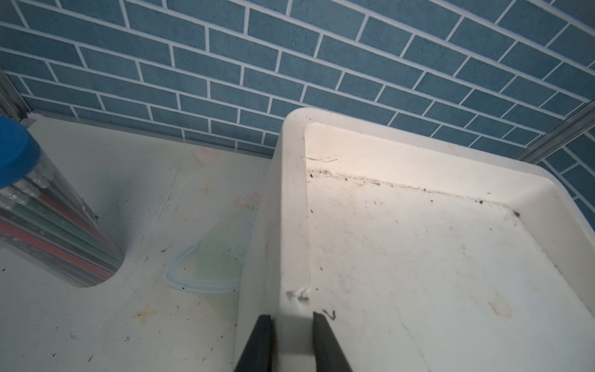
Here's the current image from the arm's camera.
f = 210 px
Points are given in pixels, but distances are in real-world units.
[INFO] pixel (443,182) to pixel (520,226) dist: 8.9 cm.
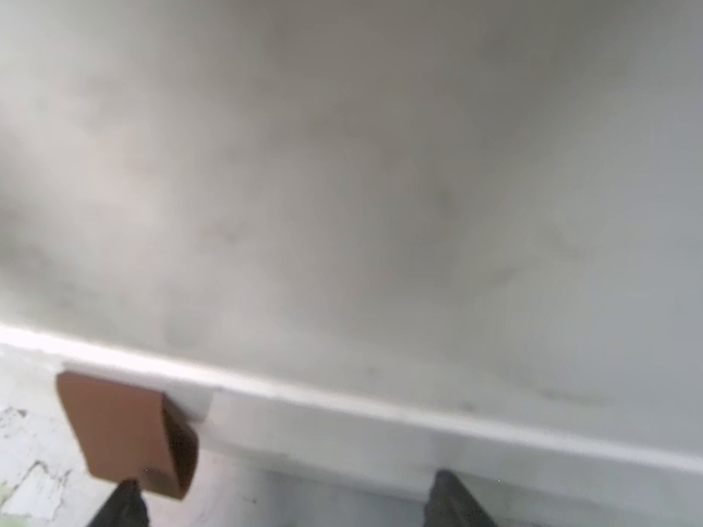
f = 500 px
[INFO] pixel (451,515) to the bottom handle @ (126,436) dist: 6.5 cm.
